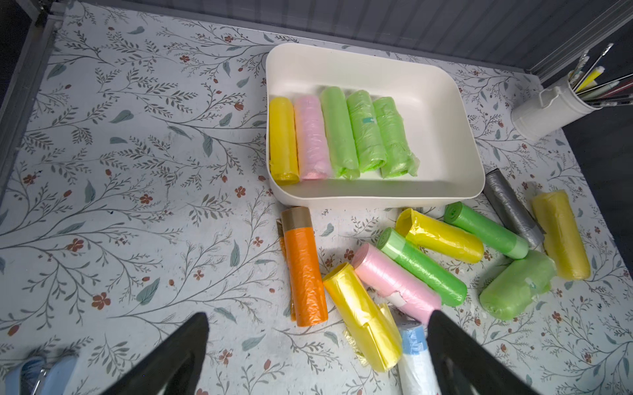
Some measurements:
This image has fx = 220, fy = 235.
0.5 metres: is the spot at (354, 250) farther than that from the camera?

No

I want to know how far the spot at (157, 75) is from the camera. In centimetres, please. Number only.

37.2

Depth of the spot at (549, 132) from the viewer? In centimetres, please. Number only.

51.5

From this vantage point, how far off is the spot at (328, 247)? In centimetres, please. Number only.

35.3

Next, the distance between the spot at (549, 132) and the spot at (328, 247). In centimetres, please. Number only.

58.8

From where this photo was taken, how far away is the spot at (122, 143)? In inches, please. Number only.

12.9

